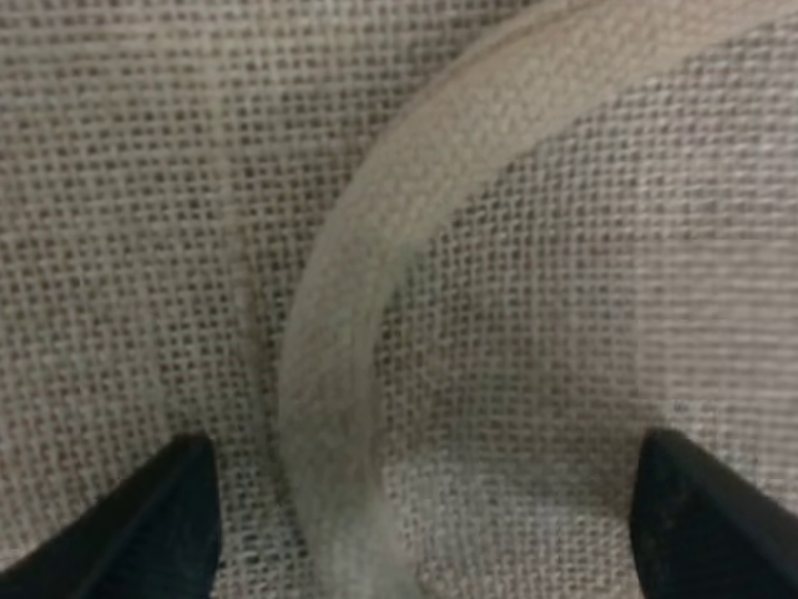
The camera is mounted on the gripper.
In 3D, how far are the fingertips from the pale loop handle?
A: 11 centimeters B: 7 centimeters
B
